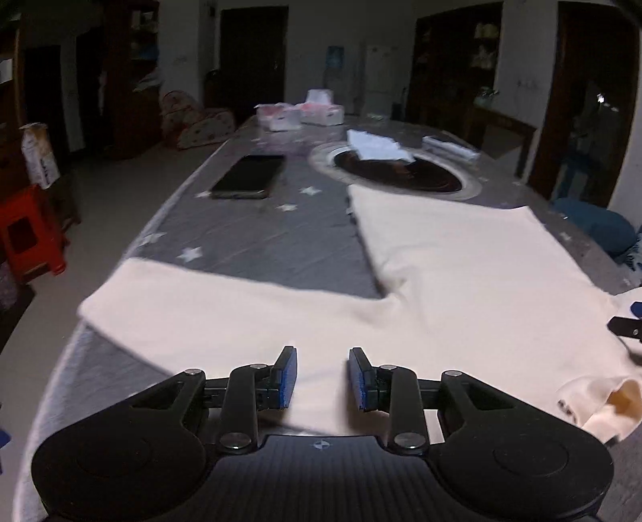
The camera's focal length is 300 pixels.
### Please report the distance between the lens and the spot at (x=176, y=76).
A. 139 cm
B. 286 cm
B.

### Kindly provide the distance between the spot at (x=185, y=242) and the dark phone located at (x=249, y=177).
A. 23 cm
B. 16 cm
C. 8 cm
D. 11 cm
B.

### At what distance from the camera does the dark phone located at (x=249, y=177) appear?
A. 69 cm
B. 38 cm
B.

